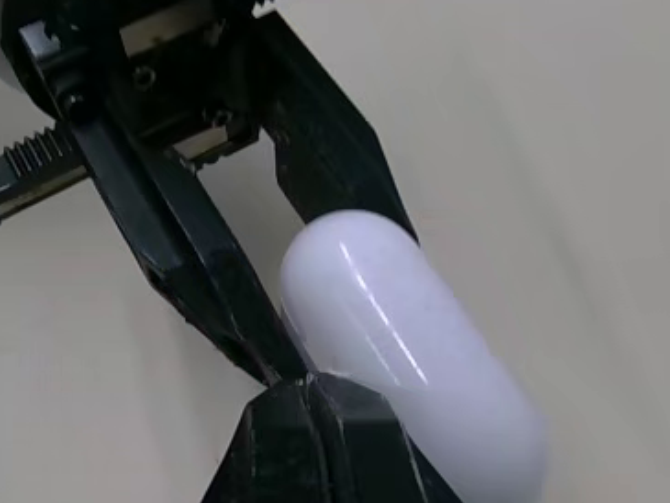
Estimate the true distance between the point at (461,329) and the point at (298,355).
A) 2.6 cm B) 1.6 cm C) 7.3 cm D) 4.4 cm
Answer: A
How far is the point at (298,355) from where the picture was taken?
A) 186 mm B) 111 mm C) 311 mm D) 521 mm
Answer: B
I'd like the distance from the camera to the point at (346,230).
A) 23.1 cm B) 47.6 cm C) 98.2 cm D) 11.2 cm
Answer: D
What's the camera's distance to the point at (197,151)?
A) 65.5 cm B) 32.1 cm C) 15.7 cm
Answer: C
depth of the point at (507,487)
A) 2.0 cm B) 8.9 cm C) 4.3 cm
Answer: B
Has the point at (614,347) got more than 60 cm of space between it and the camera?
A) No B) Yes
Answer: A
